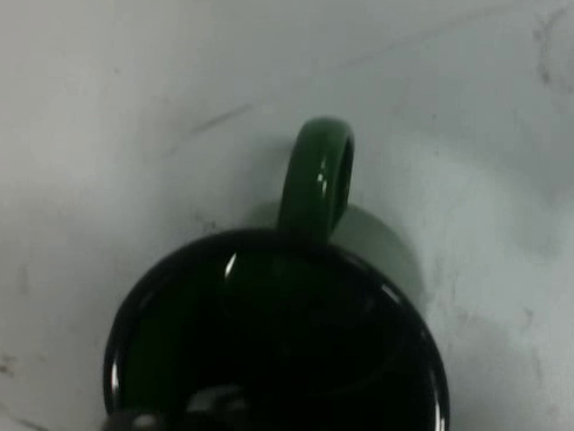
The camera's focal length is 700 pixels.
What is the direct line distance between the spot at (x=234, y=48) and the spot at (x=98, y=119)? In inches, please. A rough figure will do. 2 inches
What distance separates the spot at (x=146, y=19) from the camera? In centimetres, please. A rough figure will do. 25 centimetres
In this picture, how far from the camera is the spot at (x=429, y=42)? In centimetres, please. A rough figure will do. 23 centimetres
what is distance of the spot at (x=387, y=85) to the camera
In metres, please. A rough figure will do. 0.24 metres
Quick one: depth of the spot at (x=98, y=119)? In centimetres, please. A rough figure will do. 26 centimetres
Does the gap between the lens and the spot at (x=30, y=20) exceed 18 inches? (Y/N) N
